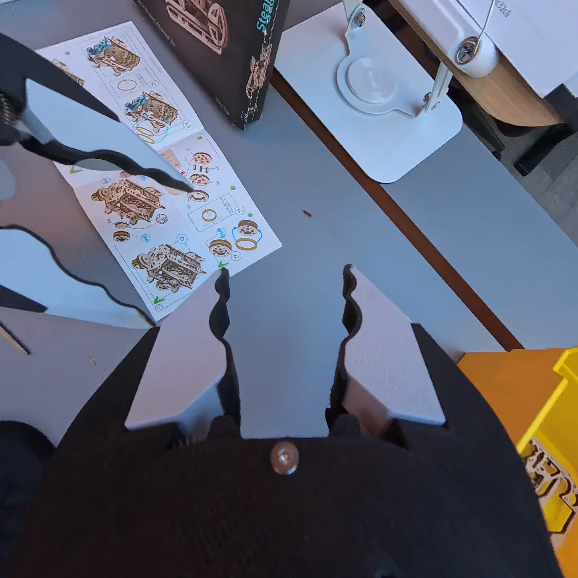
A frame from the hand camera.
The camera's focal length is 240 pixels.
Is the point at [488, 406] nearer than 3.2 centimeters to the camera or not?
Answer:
No.
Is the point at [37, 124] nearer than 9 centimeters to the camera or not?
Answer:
No.
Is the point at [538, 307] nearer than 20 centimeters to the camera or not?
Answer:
No.
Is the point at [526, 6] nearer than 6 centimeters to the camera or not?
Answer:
No.
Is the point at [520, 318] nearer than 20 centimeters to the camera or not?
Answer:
No.
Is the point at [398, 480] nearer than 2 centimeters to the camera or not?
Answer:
No.
